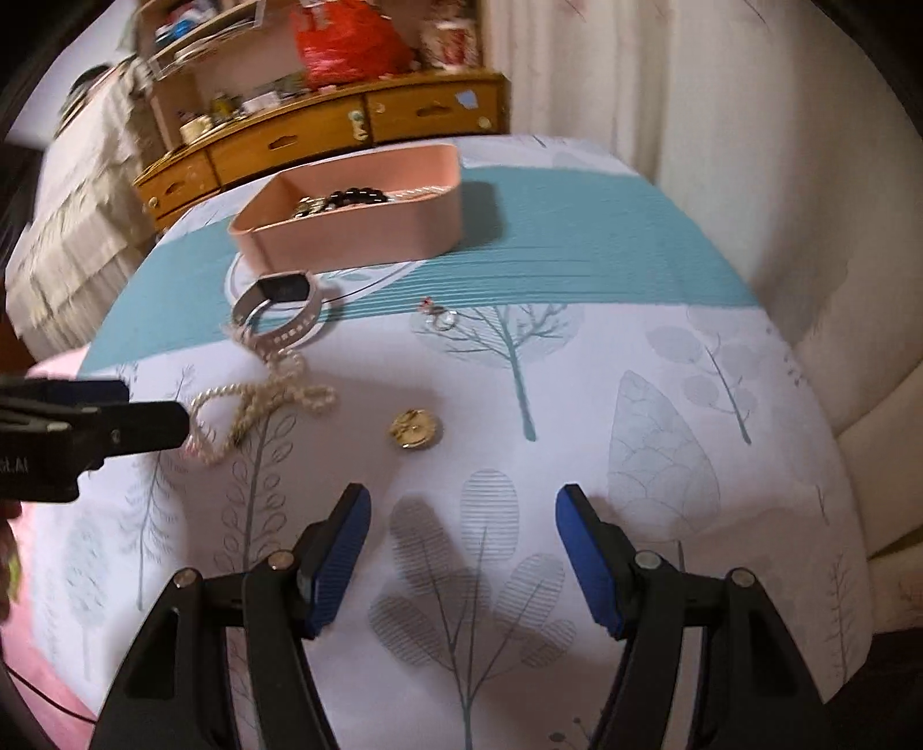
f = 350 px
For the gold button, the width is 2 cm.
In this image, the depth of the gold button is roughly 15 cm.
